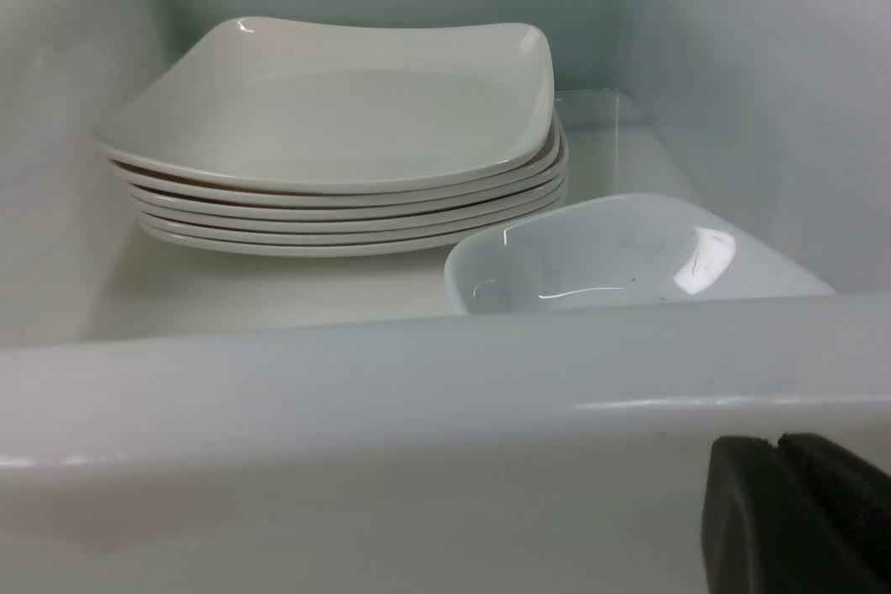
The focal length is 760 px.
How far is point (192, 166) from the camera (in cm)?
37.2
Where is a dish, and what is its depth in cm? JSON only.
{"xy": [312, 108], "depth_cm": 45.5}
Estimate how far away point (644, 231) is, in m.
0.299
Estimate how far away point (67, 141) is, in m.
0.360
